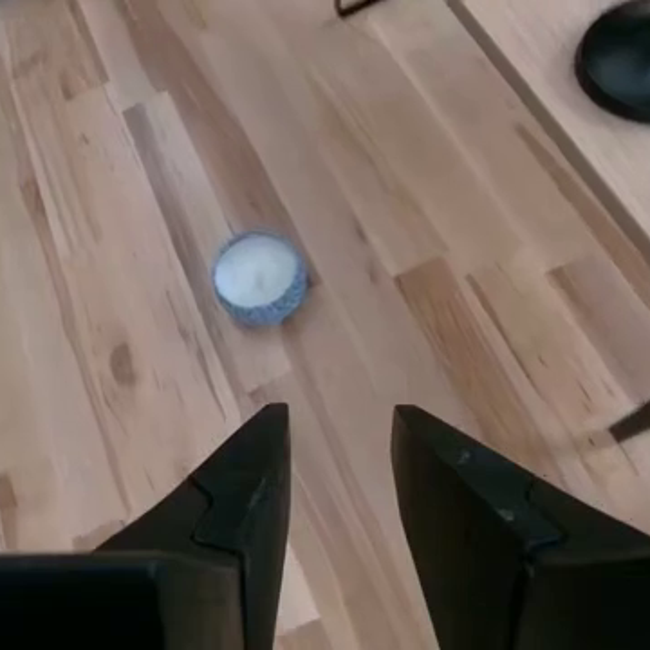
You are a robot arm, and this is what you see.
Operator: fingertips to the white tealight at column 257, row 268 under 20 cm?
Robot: no
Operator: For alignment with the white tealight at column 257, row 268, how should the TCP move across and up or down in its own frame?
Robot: 3.6 cm left / 4.6 cm down
